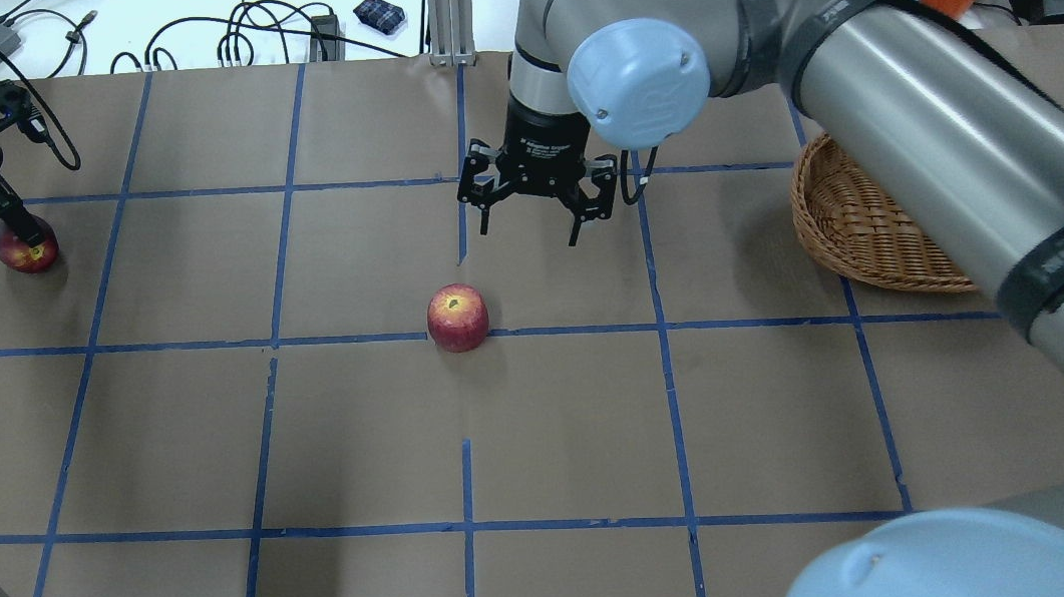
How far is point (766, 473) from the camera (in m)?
0.80
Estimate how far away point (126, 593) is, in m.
0.78
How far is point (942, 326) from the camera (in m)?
0.85
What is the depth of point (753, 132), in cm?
98.8
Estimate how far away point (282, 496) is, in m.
0.81
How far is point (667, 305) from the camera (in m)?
0.89
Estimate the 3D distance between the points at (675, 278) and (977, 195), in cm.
57.9
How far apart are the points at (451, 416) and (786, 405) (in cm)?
39.6
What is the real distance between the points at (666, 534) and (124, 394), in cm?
66.8
